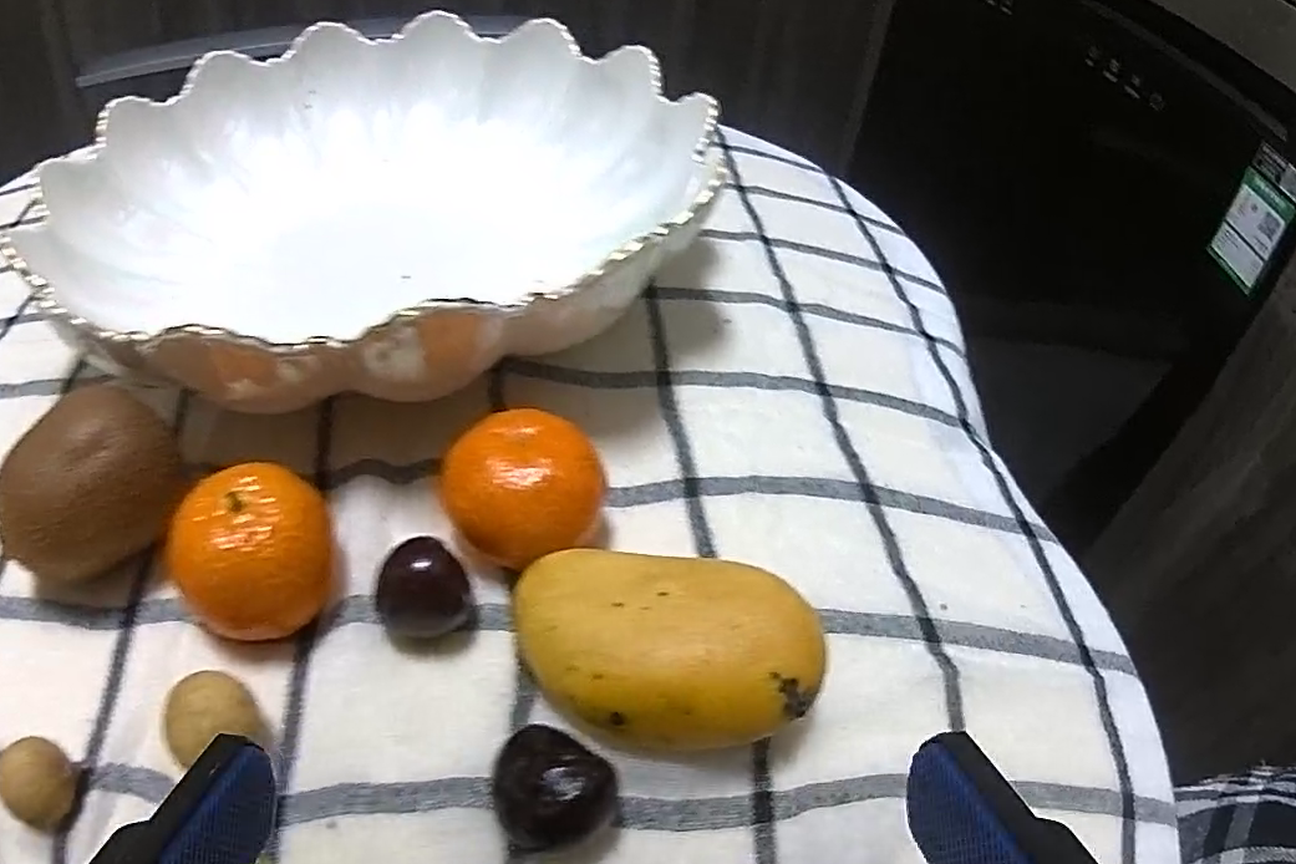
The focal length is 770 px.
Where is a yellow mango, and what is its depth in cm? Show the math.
Position in the image: (665, 646)
Edge pixels: (516, 641), (827, 667)
Apparent size = √((827 − 516)² + (667 − 641)²) = 312 px
Physical size ≈ 7.4 cm
Depth = focal length × physical size ÷ apparent size = 770 × 7.4 ÷ 312 = 18.3 cm
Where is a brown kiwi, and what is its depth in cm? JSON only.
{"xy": [85, 498], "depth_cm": 17.5}
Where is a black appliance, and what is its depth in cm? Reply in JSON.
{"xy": [1113, 154], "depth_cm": 40.8}
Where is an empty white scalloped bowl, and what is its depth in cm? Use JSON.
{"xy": [365, 218], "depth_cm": 32.4}
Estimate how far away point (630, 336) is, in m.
0.291
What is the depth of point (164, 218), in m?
0.297
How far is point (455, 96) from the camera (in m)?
0.358
